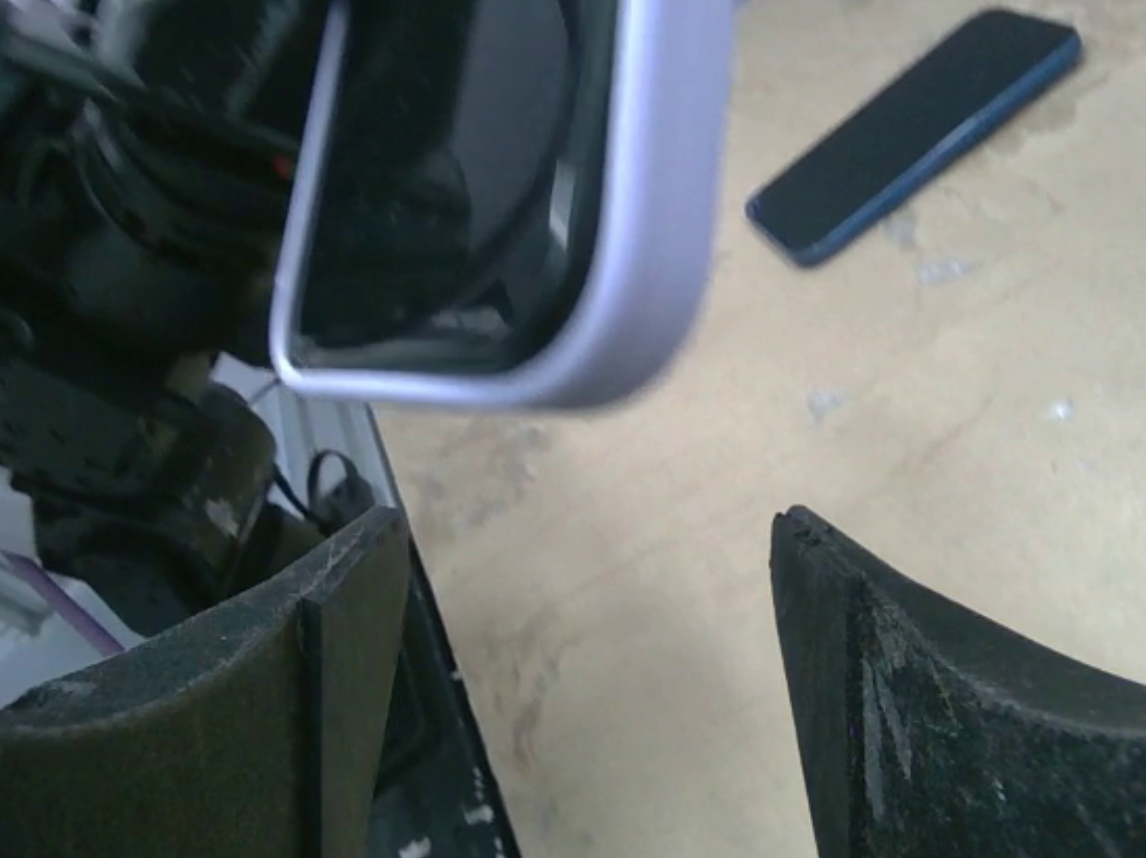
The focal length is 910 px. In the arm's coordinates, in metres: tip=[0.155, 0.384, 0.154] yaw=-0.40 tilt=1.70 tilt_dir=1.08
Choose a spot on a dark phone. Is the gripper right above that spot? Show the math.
Dark phone: at (1007, 53)
Where the gripper would land: (588, 525)
Offset right in the image ≈ 0.129 m
Offset up in the image ≈ 0.295 m
Image right, in the arm's axes = (cos(yaw), sin(yaw)) = (cos(-0.40), sin(-0.40)) = (0.921, -0.389)
Image up, in the arm's axes = (-sin(yaw), cos(yaw)) = (0.389, 0.921)
Move = offset right · image right + offset up · image up = 0.129 · (0.921, -0.389) + 0.295 · (0.389, 0.921) = (0.234, 0.222) m
Target = tip + move = (0.155, 0.384) + (0.234, 0.222) = (0.389, 0.606) m
Distance to move = √(0.234² + 0.222²) = 0.323 m
Lined up (within 0.02 m)? 0.323 ≥ 0.02, so no
